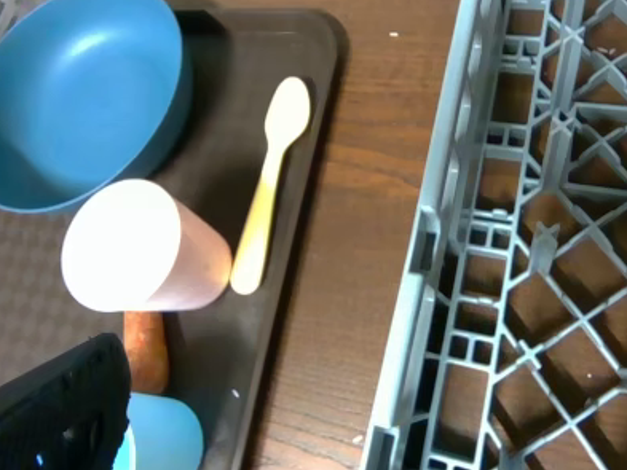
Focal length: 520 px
Operator: From the wrist camera view, how far is the light-blue bowl at pixel (75,112) from the fingertips (mm)?
Robot: around 447 millimetres
Operator: Say whether the tray at pixel (15,322) is left of the gripper. Answer yes or no.
Robot: yes
